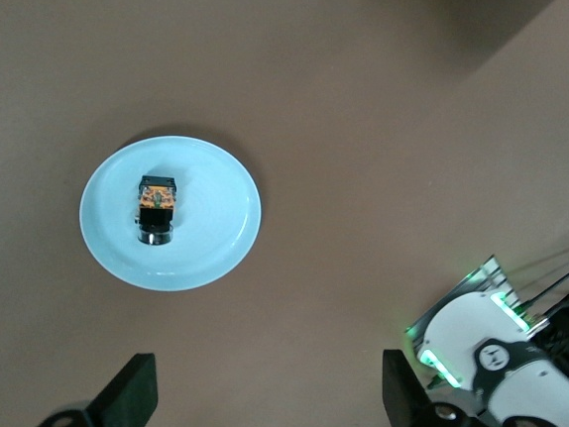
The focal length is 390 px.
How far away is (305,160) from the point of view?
44.7cm

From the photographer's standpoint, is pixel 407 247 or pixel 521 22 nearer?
pixel 521 22

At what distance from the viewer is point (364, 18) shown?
1.293 ft

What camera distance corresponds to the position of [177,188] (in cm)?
41.4

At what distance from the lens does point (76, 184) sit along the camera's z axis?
38.7 centimetres

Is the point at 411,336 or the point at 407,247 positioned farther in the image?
the point at 411,336

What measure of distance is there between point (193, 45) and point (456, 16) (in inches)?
11.45

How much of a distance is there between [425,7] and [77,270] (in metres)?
0.476

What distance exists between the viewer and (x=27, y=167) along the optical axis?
1.206 ft

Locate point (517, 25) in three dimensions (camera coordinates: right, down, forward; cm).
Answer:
(28.0, -22.6, 44.8)

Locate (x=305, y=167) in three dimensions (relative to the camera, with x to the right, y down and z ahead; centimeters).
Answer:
(2.5, -5.4, 45.2)

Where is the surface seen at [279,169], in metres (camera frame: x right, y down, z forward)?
(-0.006, -0.050, 0.443)

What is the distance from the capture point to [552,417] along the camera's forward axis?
0.462 metres

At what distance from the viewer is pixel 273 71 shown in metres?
0.392

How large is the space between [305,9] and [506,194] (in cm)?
40.7

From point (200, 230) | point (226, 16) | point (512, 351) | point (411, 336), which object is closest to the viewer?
point (226, 16)

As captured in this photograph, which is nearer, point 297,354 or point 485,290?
point 297,354

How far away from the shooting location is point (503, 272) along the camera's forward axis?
0.651 m

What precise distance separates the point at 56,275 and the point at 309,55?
360 mm

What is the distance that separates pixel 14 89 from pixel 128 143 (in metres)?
0.099

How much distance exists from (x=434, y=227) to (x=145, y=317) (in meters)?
0.414

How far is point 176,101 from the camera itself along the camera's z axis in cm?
37.9

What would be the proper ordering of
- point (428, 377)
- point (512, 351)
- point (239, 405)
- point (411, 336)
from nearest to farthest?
1. point (512, 351)
2. point (239, 405)
3. point (411, 336)
4. point (428, 377)
